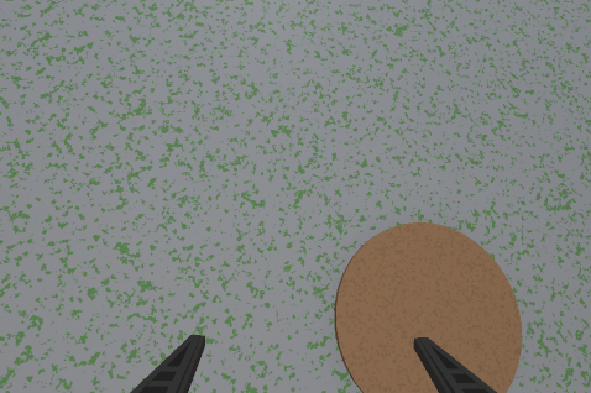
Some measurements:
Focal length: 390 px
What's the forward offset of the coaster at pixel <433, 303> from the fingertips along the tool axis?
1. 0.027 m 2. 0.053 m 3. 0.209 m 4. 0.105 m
2.
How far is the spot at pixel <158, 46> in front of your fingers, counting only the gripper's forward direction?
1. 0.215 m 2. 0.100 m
2.
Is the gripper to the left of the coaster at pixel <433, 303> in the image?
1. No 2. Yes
2.
